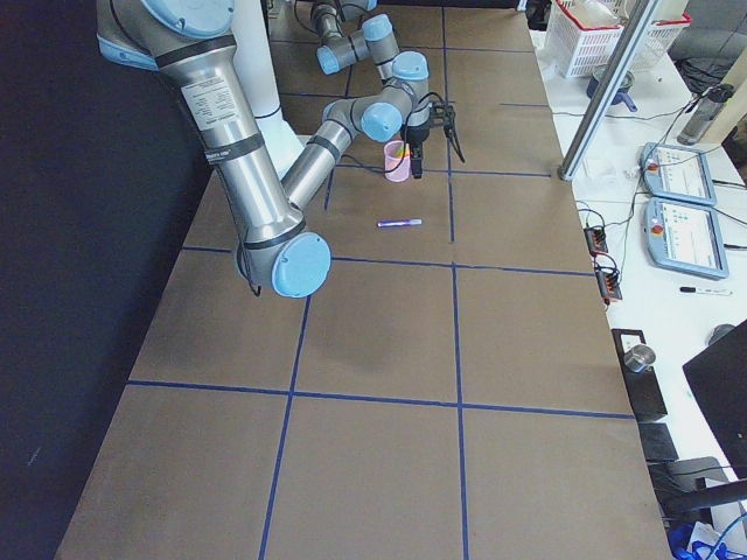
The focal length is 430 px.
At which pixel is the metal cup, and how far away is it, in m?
(640, 357), 1.089 m
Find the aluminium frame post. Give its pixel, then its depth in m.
(597, 118), 1.239 m
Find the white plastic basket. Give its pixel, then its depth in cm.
(583, 36), 180.6 cm
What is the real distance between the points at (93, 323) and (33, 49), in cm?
59.3
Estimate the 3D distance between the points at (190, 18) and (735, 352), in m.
1.107
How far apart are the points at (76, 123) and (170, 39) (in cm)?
49.5
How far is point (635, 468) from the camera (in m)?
0.928
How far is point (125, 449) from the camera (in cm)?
95.2
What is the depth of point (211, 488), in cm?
90.7
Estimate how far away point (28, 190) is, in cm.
79.0
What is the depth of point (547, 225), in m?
1.326
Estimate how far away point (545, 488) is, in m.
0.906
